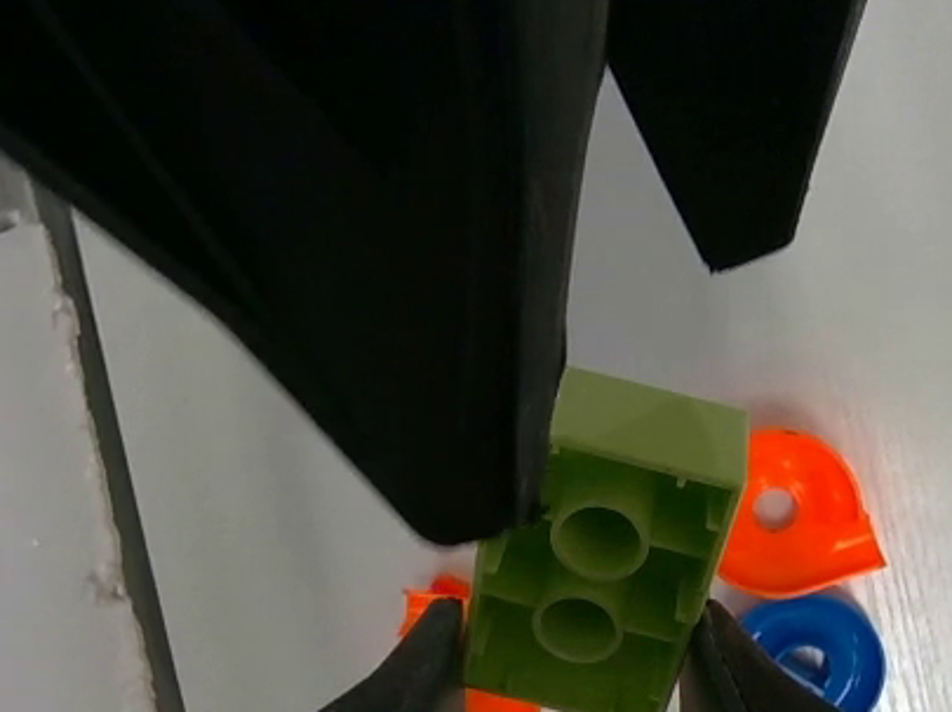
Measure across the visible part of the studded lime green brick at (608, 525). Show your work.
Actual size ≈ 5.0 cm
Endpoints: (549, 705), (655, 388)
Size in the image = √((655 − 549)² + (705 − 388)²) = 334 px
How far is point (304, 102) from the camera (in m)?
0.060
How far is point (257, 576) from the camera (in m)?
0.306
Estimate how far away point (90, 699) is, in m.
0.316
